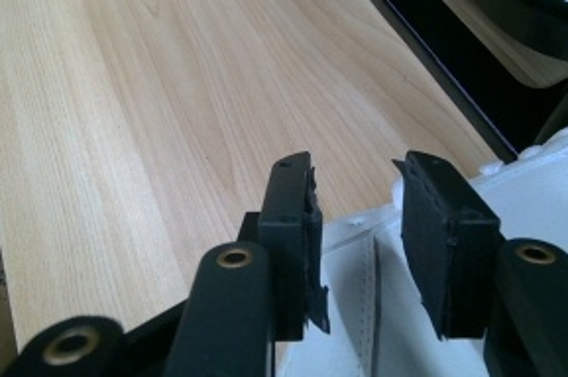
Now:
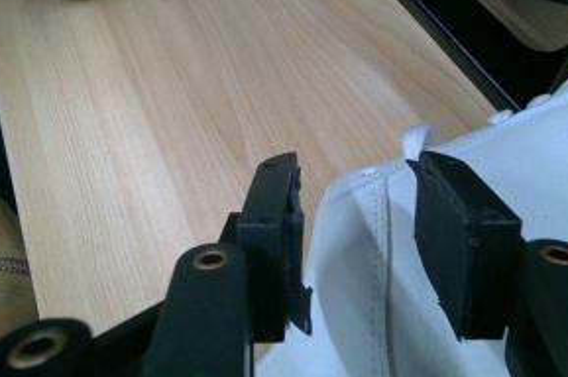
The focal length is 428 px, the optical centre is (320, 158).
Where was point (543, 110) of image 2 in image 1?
[534, 167]
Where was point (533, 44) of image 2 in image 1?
[525, 78]
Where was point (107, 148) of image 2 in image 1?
[92, 170]
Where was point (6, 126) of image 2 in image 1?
out of view
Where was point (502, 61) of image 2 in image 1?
[494, 96]
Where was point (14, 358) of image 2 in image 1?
on the gripper
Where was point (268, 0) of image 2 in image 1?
[261, 21]
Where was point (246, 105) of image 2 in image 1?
[236, 130]
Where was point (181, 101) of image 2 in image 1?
[170, 123]
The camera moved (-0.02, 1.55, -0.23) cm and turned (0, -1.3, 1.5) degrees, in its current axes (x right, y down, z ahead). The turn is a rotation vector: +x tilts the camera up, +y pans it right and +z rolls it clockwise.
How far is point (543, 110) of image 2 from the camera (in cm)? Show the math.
Match in image 1: (534, 167)
Lens distortion: small
Without the rotation = (534, 167) rotated by (0, 1.3, -1.5) degrees = (546, 161)
Shift in y = 161 - 110 = 51 px
Pixels from centre = 161 - 158 = 3 px
Depth = (focal length * move down - pixels from centre * move ahead) / shift = (428 * 1.55 - 3 * (-0.23)) / 51 = (663.4 - (-0.69)) / 51 = 664.09 / 51 = 13.0 cm
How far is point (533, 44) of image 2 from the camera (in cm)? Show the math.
Match in image 1: (525, 78)
Lens distortion: small
Without the rotation = (525, 78) rotated by (0, 1.3, -1.5) degrees = (535, 72)
Shift in y = 72 - 44 = 28 px
Pixels from centre = 72 - 158 = -86 px
Depth = (focal length * move down - pixels from centre * move ahead) / shift = (428 * 1.55 - (-86) * (-0.23)) / 28 = (663.4 - 19.78) / 28 = 643.62 / 28 = 23.0 cm
